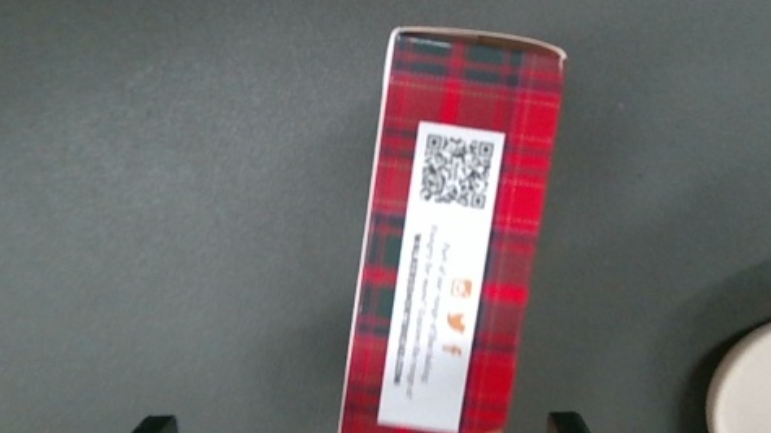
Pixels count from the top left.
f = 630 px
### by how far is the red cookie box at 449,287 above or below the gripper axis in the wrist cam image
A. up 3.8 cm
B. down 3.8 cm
A. up 3.8 cm

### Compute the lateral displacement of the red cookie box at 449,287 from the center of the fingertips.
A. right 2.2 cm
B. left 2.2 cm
A. right 2.2 cm

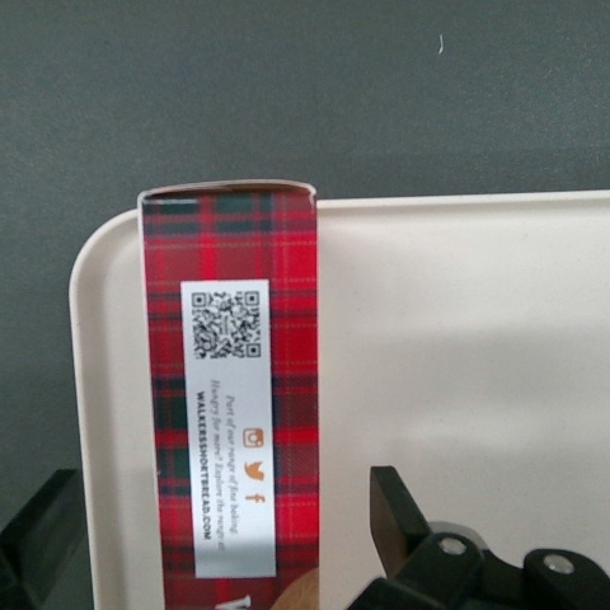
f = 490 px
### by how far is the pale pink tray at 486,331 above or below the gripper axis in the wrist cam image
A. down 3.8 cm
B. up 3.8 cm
B. up 3.8 cm

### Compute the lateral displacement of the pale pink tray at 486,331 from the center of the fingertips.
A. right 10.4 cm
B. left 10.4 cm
A. right 10.4 cm

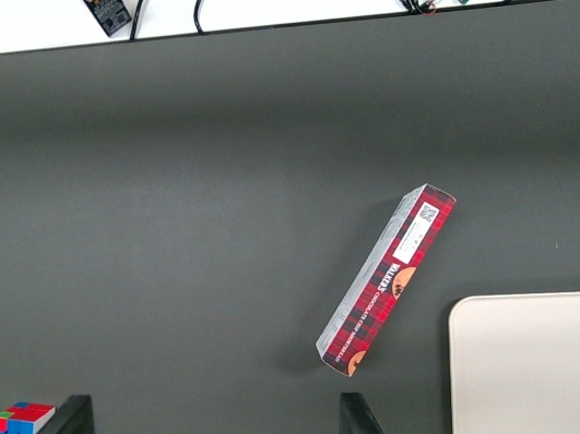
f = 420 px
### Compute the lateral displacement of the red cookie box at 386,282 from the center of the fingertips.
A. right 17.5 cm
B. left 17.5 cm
A. right 17.5 cm

